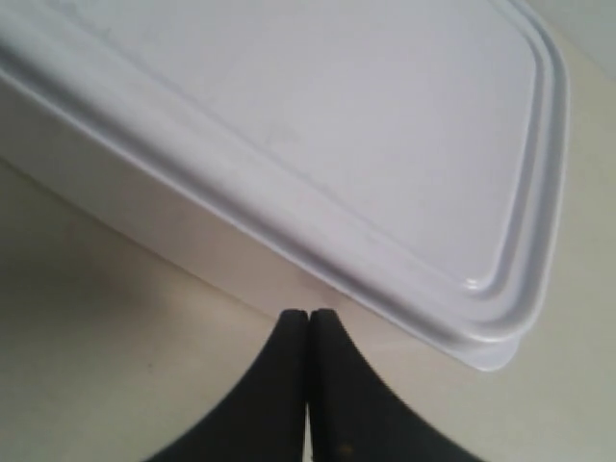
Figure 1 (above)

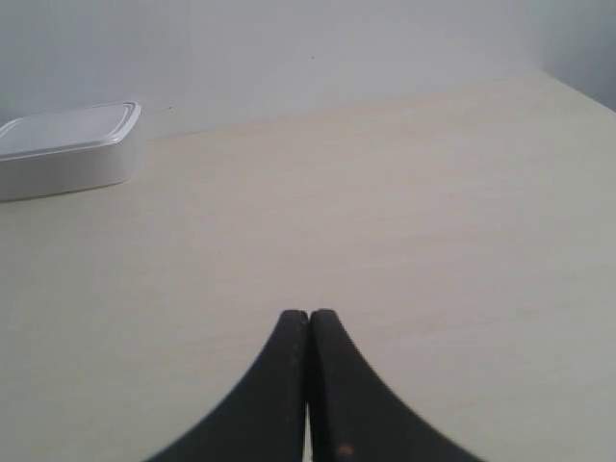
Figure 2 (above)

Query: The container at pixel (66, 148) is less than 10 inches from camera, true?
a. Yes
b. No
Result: b
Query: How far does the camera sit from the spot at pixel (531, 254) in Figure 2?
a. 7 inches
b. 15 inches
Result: b
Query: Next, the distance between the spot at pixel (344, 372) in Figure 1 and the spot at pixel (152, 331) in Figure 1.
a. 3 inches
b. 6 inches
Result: a
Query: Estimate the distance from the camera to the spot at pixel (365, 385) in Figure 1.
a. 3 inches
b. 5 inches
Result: a
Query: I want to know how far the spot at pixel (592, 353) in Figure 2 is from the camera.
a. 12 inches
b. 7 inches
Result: a
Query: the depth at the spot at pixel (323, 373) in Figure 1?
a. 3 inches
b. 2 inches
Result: a
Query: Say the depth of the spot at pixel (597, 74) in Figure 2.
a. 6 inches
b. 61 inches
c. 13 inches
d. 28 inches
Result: d
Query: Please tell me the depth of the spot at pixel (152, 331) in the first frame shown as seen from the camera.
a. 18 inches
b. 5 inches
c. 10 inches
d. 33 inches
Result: b
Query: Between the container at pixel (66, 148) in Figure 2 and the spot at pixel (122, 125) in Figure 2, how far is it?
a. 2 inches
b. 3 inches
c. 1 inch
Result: b
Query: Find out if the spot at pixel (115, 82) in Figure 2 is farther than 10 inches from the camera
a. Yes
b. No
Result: a
